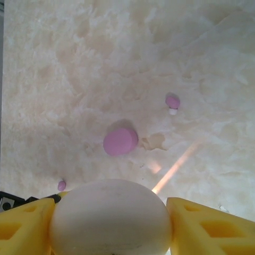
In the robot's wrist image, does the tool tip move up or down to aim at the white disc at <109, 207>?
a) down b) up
b)
